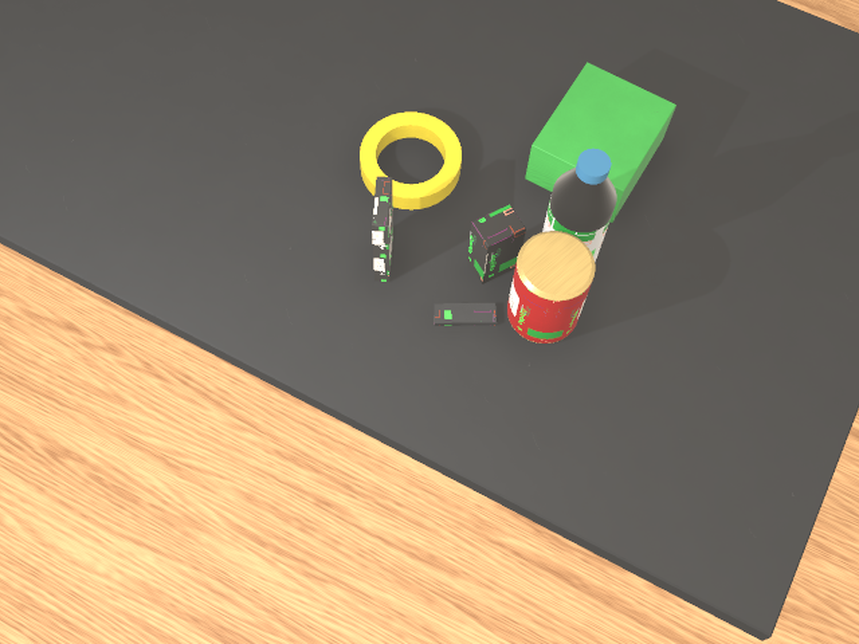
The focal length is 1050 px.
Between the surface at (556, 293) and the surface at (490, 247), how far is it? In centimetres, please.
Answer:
About 9cm.
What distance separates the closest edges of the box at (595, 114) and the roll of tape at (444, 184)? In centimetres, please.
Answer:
About 7cm.
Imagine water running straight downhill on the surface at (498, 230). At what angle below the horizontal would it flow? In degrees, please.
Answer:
About 0°.
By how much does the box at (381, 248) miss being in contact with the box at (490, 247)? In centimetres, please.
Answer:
About 8cm.
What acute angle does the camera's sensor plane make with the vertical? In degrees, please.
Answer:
About 66°.
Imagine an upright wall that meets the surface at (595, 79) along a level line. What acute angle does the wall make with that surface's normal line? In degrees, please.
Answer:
About 0°.
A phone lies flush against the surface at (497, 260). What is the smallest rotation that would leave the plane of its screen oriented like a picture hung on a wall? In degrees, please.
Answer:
About 0°.
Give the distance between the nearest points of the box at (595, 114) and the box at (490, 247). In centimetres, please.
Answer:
About 8cm.
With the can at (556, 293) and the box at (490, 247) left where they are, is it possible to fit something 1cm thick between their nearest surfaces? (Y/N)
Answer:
Y.
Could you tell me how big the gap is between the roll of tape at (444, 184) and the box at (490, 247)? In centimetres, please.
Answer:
About 8cm.
